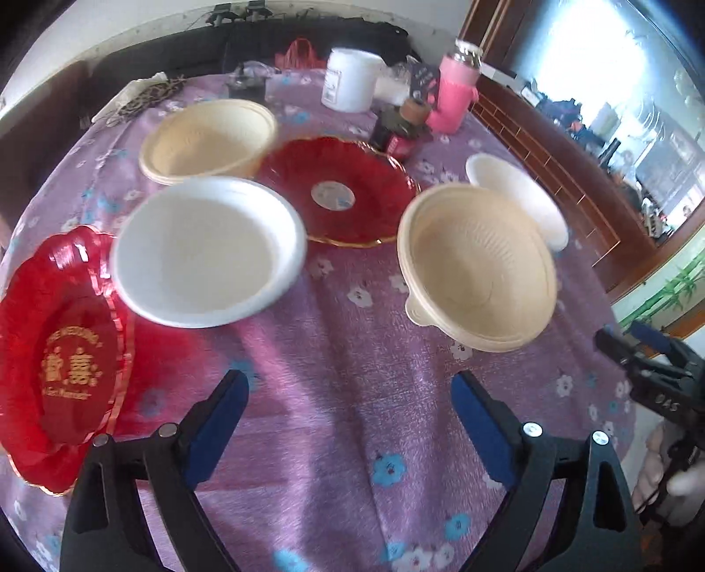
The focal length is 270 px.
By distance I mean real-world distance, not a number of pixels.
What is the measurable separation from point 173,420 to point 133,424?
34 mm

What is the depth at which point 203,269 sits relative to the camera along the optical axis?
0.588ft

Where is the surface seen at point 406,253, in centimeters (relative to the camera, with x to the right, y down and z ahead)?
(3.9, -3.0, 18.0)

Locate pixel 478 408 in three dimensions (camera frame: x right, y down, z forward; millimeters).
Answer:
(45, 39, 82)

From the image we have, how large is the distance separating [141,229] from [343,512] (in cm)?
23.2

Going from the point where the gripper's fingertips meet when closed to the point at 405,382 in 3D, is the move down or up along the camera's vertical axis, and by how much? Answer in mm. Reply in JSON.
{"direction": "down", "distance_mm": 25}

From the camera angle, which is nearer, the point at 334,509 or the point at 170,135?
the point at 334,509

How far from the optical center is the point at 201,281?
0.573 ft

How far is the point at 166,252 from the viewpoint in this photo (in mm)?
168

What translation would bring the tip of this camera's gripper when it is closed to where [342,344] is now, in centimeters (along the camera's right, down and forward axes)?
(-0.5, -0.2, 5.5)

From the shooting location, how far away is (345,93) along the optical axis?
33.9 centimetres

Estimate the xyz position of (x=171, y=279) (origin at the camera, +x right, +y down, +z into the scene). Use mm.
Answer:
(-129, -13, 164)

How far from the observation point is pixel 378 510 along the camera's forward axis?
0.133m

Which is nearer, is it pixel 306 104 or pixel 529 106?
pixel 306 104

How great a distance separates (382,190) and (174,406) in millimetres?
271

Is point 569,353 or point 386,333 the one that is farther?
point 569,353

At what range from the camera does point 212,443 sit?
0.230 feet

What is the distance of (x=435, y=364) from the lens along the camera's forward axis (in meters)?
0.192

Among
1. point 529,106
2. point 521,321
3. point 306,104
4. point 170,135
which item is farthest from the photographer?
point 529,106

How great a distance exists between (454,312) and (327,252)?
11.6 cm

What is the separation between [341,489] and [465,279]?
0.200 metres

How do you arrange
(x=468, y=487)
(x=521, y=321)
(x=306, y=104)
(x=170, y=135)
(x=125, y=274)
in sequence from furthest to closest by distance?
(x=306, y=104), (x=170, y=135), (x=521, y=321), (x=468, y=487), (x=125, y=274)

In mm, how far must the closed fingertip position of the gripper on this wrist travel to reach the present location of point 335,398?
47

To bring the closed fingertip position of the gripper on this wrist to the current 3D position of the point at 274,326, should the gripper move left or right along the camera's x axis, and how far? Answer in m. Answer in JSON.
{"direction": "left", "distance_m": 0.051}

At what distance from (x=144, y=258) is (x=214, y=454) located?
148mm

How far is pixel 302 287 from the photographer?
19.8 centimetres

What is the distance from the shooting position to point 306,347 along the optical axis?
0.177 metres
